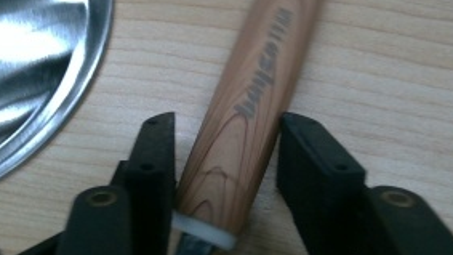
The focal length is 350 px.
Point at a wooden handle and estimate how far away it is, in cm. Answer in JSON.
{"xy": [231, 151], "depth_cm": 8.3}
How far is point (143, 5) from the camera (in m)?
0.133
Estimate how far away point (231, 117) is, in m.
0.086
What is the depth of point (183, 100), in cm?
12.3
